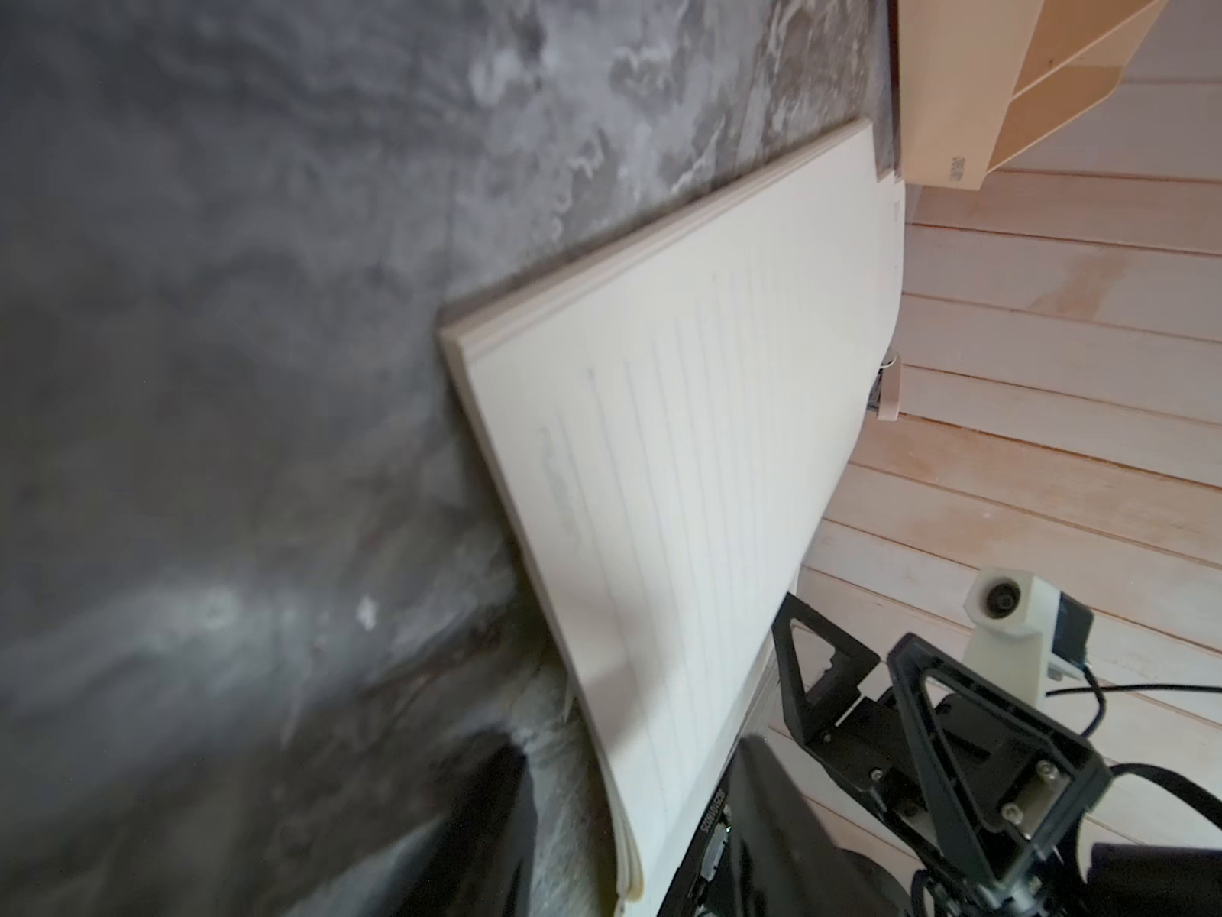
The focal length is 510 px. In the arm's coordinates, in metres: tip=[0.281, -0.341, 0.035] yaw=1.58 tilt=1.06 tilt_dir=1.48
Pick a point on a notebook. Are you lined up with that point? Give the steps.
Notebook: pixel (664, 380)
Going straight down, the gripper lands at: (547, 709)
Offset right in the picture: about 0.032 m
Offset up in the picture: about 0.057 m
Picture right, in the arm's axes = (cos(yaw), sin(yaw)) = (cos(1.58), sin(1.58)) = (-0.009, 1.000)
Picture up, in the arm's axes = (-sin(yaw), cos(yaw)) = (-1.000, -0.009)
Move = offset right * picture right + offset up * picture up = 0.032 * (-0.009, 1.000) + 0.057 * (-1.000, -0.009) = (-0.057, 0.031) m
Target = tip + move = (0.281, -0.341) + (-0.057, 0.031) = (0.224, -0.310) m
Length of the move = sqrt((-0.057)^2 + 0.031^2) = 0.065 m
Lined up (within 0.02 m)? 0.065 >= 0.02, so no
